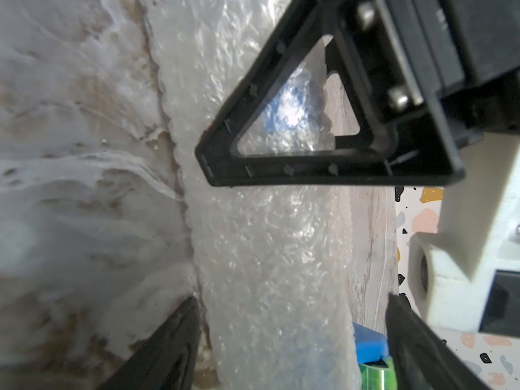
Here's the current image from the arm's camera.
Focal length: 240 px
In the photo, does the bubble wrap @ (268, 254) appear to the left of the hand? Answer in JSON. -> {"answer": true}
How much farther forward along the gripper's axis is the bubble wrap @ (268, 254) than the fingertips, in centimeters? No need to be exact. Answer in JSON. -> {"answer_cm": 1}
